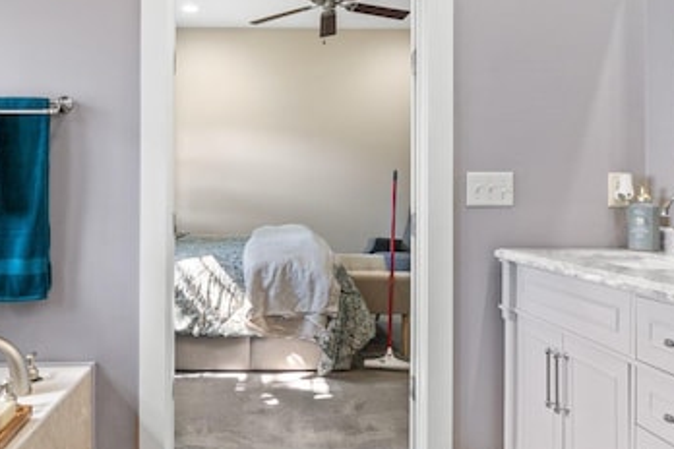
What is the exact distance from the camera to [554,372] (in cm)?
193

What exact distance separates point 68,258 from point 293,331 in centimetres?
176

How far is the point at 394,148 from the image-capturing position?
6865mm

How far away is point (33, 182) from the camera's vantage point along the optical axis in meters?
2.07

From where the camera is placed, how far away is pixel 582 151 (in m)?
2.33

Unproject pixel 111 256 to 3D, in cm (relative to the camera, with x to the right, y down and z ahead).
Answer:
(-79, 11, 214)

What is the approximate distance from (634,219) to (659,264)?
412 mm

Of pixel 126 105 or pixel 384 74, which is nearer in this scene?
pixel 126 105

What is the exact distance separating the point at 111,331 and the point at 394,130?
200 inches

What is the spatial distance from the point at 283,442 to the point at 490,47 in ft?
5.77

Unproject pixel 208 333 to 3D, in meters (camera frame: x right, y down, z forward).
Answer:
(-0.75, 0.63, 3.61)

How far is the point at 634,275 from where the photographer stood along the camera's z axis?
1583 mm

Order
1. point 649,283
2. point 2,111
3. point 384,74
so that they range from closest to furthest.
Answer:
1. point 649,283
2. point 2,111
3. point 384,74

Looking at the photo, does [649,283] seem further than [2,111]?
No

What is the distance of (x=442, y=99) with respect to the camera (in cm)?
223

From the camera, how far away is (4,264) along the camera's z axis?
2057 millimetres

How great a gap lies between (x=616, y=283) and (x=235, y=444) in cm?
171

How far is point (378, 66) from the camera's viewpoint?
6819mm

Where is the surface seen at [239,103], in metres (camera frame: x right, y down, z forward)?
(-1.06, -1.29, 6.67)

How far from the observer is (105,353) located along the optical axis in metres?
2.15

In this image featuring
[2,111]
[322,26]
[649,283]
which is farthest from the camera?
[322,26]

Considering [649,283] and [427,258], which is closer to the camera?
[649,283]

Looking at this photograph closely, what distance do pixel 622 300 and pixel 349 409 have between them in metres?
1.81
